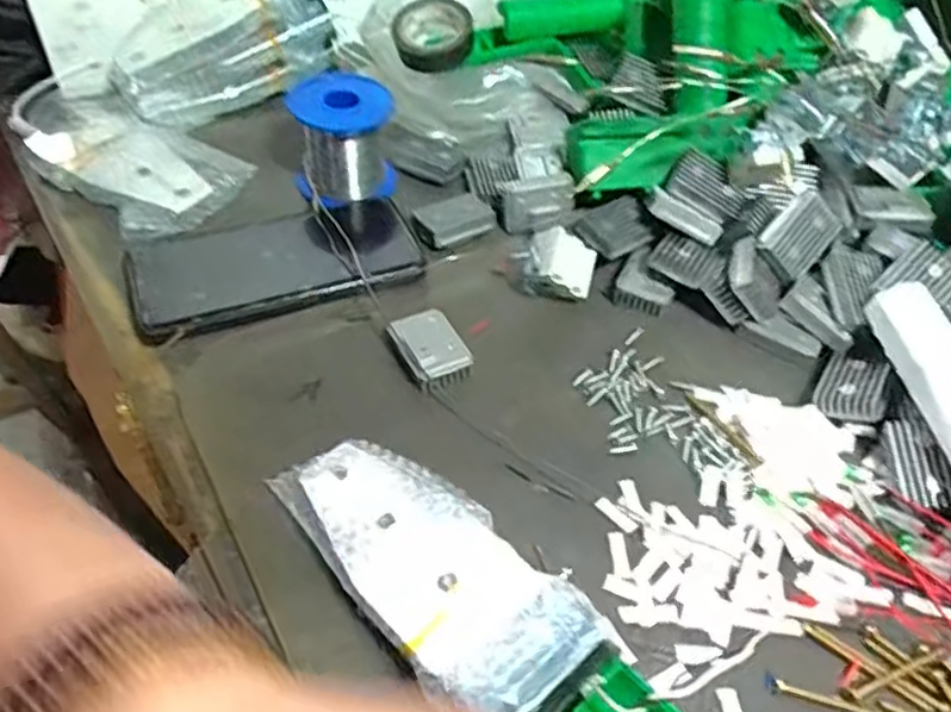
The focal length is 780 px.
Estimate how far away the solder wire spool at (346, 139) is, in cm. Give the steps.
Edges: (337, 71), (337, 207)
Real span ≈ 8.7 cm
Apparent span = 207 − 71 = 136 px
Depth = focal length × real span / apparent span = 780 × 8.7 / 136 = 49.9 cm
